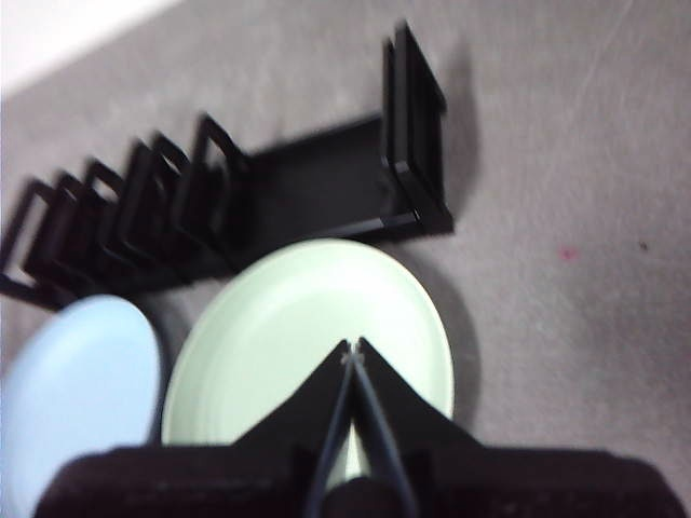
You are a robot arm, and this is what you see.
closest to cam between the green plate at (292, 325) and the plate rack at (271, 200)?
green plate
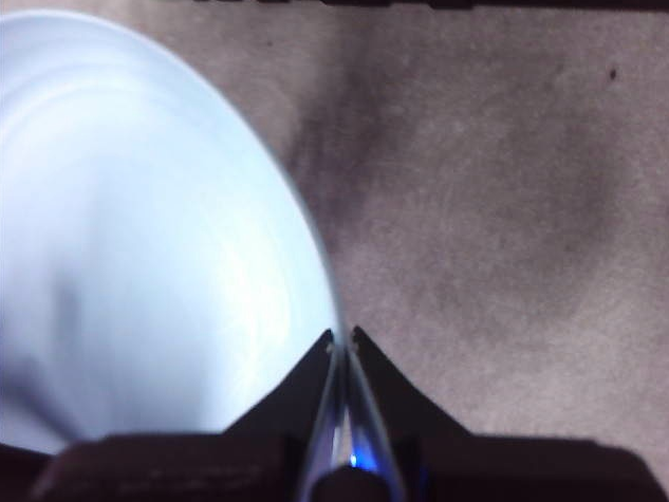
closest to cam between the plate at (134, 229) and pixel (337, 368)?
pixel (337, 368)
